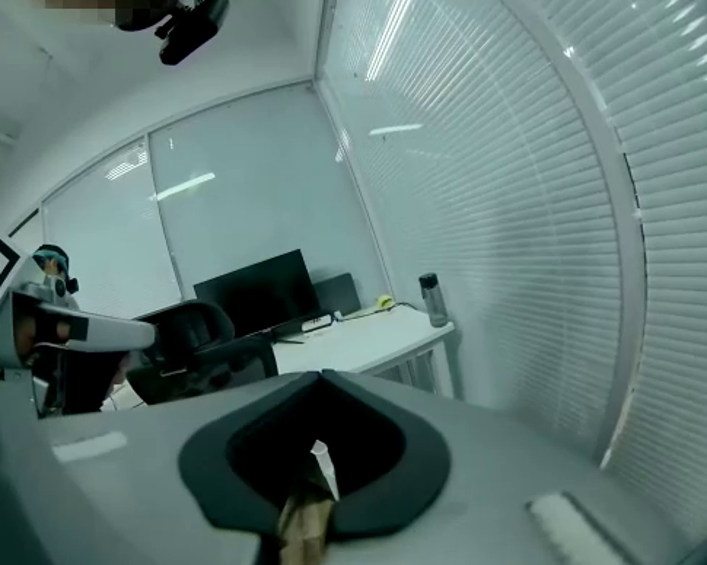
Q: What's the z-distance of the point at (x=435, y=258) from the camera? Roughly is fine. Say it as you would aloud.
A: ninety centimetres
Q: how far away is the point at (x=353, y=190) from the point at (x=244, y=115)
Roughly is fine. Say it as you would aloud.
A: ninety-one centimetres
Q: What depth would a depth sensor at the camera report for the point at (x=331, y=174)? Roughly is fine. Say it as you would aloud.
A: one hundred twenty-nine centimetres
Q: Who's closer to the camera, the point at (x=443, y=197) or the point at (x=353, y=190)?
A: the point at (x=443, y=197)
